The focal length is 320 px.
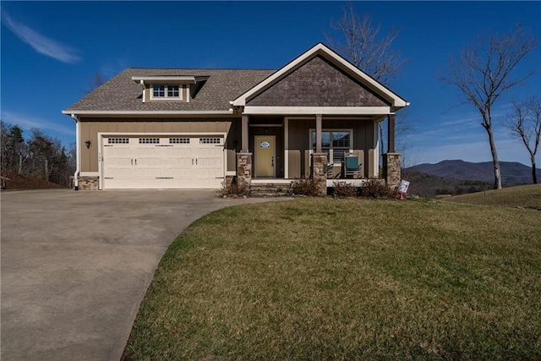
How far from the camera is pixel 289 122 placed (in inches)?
569

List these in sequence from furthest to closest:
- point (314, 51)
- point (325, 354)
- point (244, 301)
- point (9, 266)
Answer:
point (314, 51) > point (9, 266) > point (244, 301) > point (325, 354)

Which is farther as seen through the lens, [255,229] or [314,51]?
[314,51]

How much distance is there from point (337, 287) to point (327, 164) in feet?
34.8

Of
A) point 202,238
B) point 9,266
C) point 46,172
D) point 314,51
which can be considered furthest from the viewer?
point 46,172

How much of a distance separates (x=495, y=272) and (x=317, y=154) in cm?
798

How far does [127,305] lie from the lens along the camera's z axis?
11.5 feet

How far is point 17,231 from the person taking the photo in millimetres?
6027

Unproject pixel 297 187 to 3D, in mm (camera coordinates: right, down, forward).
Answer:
(1020, 251, 11812)

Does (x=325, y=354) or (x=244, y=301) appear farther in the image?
(x=244, y=301)

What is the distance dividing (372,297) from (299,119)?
37.7 feet

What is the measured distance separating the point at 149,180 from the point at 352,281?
1231 cm

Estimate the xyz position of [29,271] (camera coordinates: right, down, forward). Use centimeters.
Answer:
(-319, 121, 421)

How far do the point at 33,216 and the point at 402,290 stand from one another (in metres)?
8.02

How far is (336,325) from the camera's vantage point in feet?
10.5

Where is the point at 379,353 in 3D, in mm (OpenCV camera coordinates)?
(967, 1531, 2811)

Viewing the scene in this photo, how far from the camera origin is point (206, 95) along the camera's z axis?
52.2 feet

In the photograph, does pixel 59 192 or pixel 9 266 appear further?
pixel 59 192

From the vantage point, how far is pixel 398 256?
511 centimetres

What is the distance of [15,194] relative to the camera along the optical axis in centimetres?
1250

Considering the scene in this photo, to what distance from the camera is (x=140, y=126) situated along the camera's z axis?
568 inches

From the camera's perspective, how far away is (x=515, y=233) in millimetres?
6742

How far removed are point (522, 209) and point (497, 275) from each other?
30.6 feet
